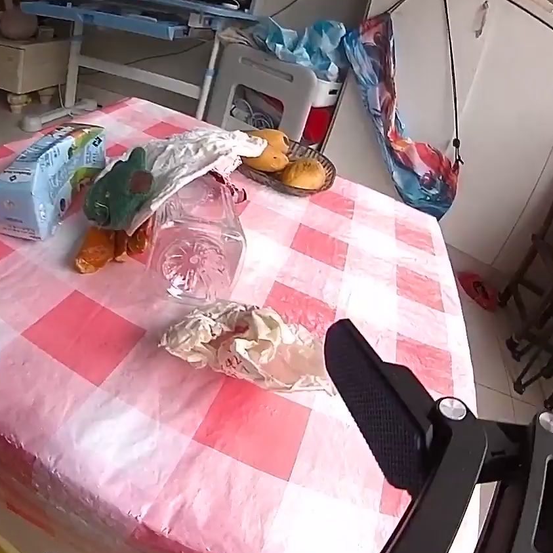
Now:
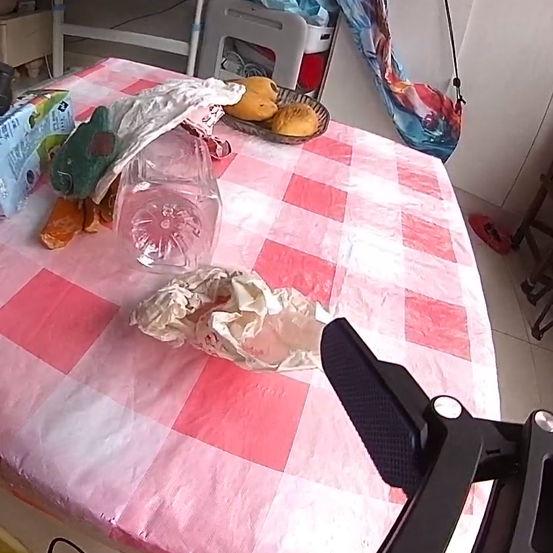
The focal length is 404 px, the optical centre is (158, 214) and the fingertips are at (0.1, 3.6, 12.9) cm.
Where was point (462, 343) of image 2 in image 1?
[447, 382]
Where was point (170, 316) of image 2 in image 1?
[197, 340]
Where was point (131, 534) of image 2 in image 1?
[155, 530]
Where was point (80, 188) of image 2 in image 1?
[117, 221]
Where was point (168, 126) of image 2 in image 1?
[200, 172]
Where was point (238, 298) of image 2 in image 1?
[257, 328]
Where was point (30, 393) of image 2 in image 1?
[64, 401]
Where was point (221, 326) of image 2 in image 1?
[243, 351]
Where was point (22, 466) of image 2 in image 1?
[56, 466]
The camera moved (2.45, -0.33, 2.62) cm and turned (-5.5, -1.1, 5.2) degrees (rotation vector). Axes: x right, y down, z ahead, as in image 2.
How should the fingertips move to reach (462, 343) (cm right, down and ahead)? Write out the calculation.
Match in image 1: (447, 382)
Lens distortion: too large to triangulate
Depth by eye ≈ 20.6 cm
Right of the camera ≈ 20.7 cm
Down from the camera ≈ 8.7 cm
Offset = (right, down, depth) - fingertips = (20.7, 8.7, 20.6) - (0.1, 3.6, 12.9) = (20.6, 5.1, 7.7) cm
Between the fingers? no
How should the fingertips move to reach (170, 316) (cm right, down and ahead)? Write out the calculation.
Match in image 1: (197, 340)
Lens distortion: small
With the camera's turn undone = (197, 340) rotated by (5.5, 1.1, -5.2) degrees = (213, 295)
Shift in x = 213 - 170 = 43 px
Pixels from centre = 213 - 158 = 55 px
Depth = (focal length × move right - pixels from centre × move ahead) / shift = (404 × 2.45 - 55 × 2.62) / 43 = (989.8 - 144.1) / 43 = 845.7 / 43 = 19.7 cm
Right of the camera = (x - centre x) × depth / focal length = (170 - 158) × 19.7 / 404 = 0.6 cm
Down from the camera = (y - centre y) × depth / focal length = (316 - 214) × 19.7 / 404 = 5.0 cm
Offset = (right, down, depth) - fingertips = (0.6, 5.0, 19.7) - (0.1, 3.6, 12.9) = (0.5, 1.4, 6.8) cm
Between the fingers? no
